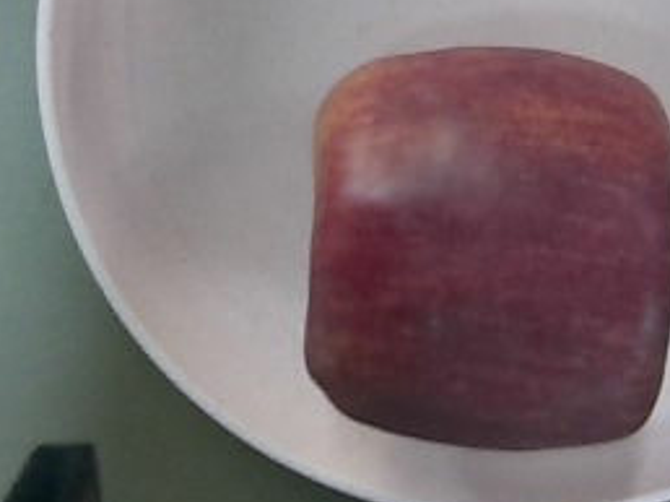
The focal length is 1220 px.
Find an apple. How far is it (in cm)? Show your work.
Pixel: (494, 185)
Endpoints: (484, 445), (504, 48)
Apparent span = √((504 - 484)² + (445 - 48)²) = 398 px
Actual span ≈ 7.0 cm
Distance from the camera = focal length · actual span / apparent span = 1220 · 7.0 / 398 = 21.5 cm
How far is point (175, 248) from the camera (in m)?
0.264
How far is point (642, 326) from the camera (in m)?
0.198
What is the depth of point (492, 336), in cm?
19.8
